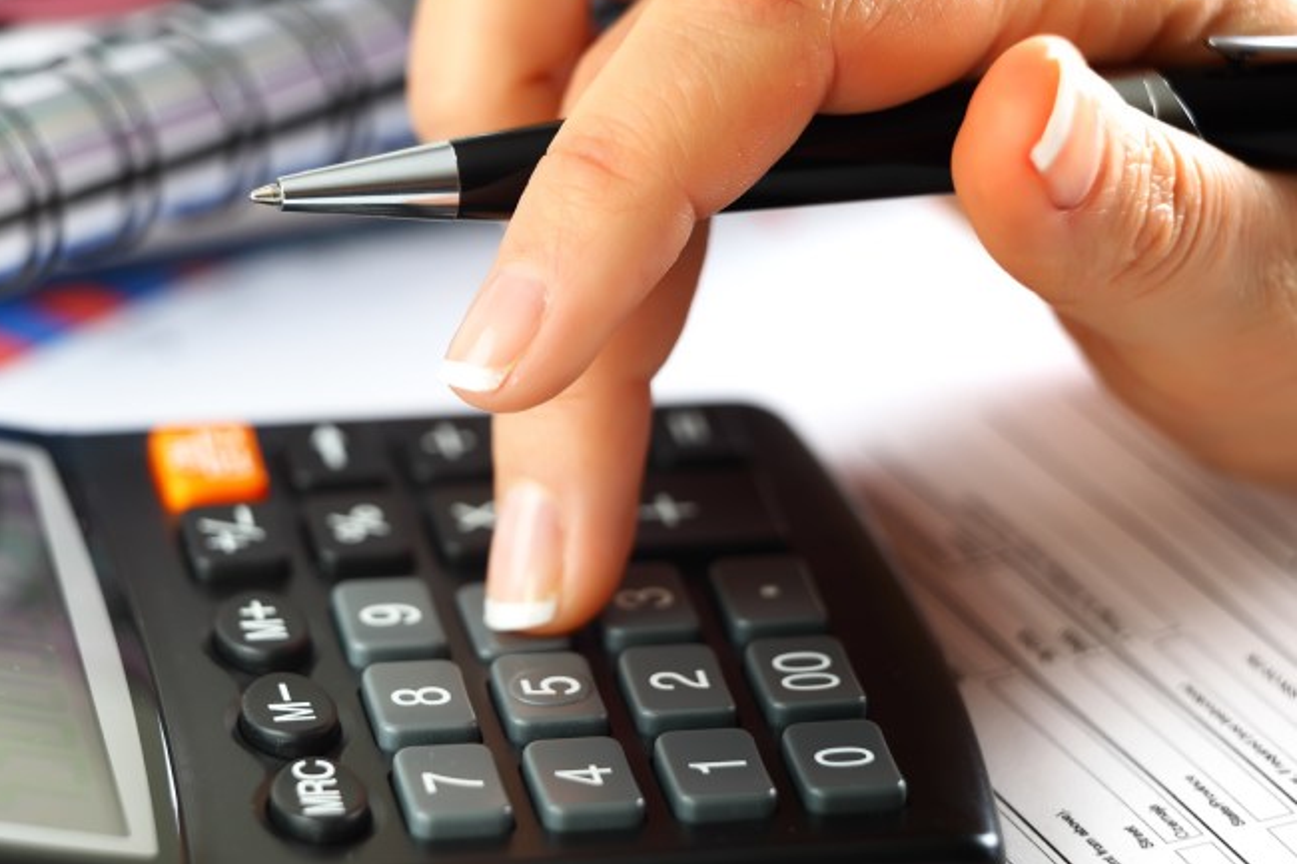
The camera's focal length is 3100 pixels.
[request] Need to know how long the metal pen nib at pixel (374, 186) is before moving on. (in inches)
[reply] close to 0.9 inches
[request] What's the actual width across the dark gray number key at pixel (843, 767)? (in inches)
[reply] About 0.4 inches across.
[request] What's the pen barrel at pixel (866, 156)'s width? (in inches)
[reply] Maybe 0.4 inches.
